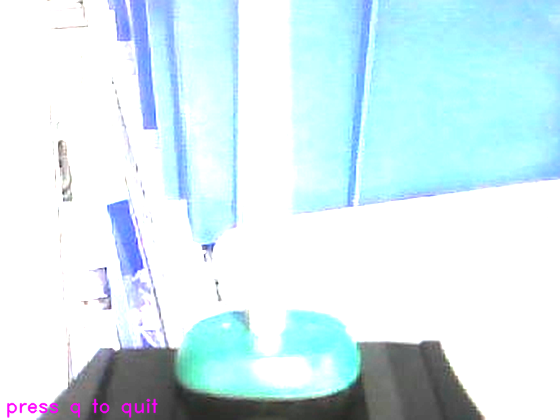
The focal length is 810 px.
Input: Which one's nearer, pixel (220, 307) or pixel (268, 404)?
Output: Pixel (268, 404) is closer.
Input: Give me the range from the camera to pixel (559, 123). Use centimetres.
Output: Estimated at 46 centimeters.
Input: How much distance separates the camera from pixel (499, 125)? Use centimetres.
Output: Somewhere near 45 centimeters.
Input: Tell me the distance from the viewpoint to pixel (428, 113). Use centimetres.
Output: It's about 44 centimeters away.
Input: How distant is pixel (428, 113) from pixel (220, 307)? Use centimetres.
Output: Roughly 15 centimeters.
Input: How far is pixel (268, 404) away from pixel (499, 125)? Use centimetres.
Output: My estimate is 38 centimeters.
